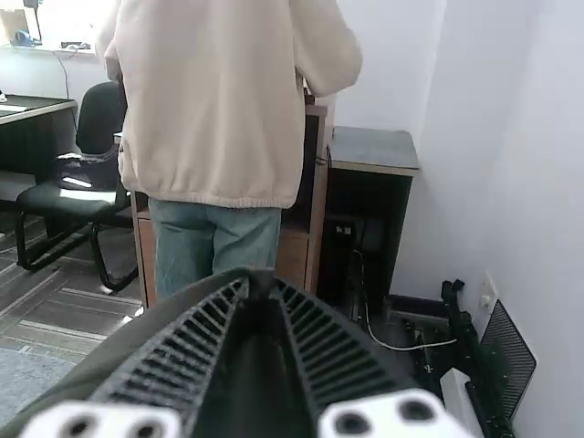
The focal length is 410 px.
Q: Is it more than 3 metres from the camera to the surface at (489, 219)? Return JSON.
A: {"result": false}
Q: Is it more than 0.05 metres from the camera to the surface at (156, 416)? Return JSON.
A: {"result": true}
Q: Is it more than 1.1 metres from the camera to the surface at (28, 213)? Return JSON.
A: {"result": true}
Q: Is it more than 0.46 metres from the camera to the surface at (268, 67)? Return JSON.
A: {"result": true}
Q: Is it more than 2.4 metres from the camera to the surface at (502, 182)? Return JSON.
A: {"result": false}
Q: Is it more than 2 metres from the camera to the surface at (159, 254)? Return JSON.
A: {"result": false}
